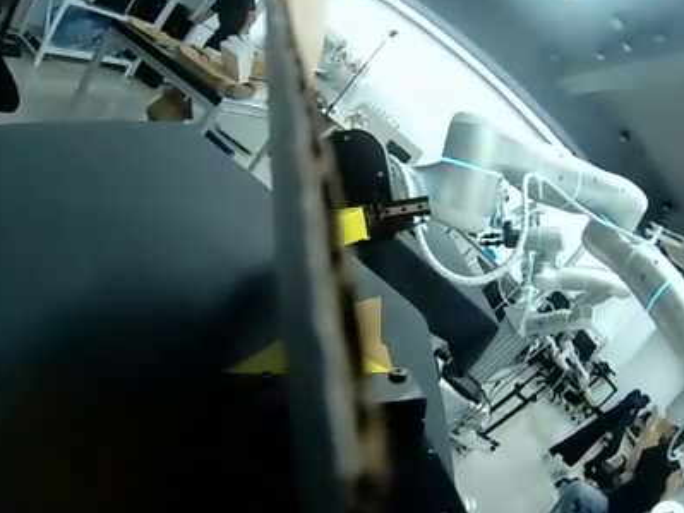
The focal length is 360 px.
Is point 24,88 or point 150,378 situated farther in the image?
point 24,88

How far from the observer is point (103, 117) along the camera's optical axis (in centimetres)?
191.1

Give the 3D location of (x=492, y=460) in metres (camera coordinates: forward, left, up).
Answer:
(1.963, -1.016, -1.369)

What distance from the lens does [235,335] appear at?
0.34 m

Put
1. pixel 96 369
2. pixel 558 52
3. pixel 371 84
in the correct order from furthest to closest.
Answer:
pixel 371 84 → pixel 558 52 → pixel 96 369

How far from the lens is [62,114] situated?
5.112 feet

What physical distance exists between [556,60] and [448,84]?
157.4cm

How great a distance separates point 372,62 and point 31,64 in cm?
399.9

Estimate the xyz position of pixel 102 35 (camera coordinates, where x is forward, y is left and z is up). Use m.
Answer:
(2.039, 1.942, 1.768)

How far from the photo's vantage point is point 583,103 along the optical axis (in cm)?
375.5

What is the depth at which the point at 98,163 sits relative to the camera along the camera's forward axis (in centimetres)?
37.4

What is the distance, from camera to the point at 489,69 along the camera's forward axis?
13.045 ft

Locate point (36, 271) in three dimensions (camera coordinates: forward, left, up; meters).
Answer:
(0.214, 0.243, -0.022)

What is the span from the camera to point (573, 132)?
4028 mm

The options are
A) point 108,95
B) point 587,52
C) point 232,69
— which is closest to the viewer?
point 232,69

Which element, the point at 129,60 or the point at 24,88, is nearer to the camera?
the point at 24,88

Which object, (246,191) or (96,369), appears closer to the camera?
(96,369)

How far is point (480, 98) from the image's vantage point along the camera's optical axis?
4.35 m

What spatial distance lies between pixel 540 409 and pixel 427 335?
3.78 meters

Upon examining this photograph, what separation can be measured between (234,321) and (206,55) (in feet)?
5.38

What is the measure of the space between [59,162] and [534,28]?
462.0 centimetres

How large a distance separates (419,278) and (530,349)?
104.8cm

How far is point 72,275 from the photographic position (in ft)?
0.80
